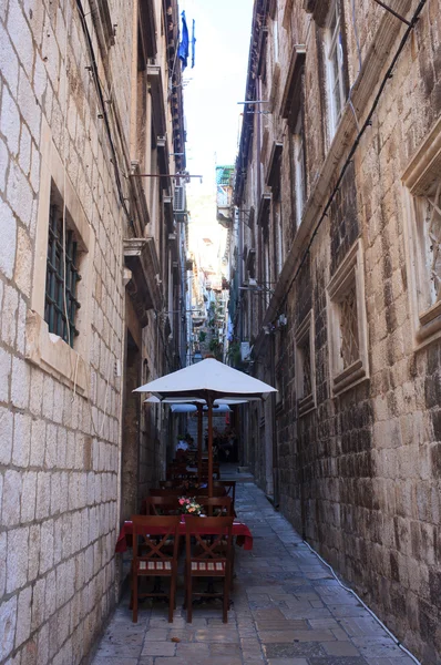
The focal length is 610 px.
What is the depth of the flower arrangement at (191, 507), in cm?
646.5
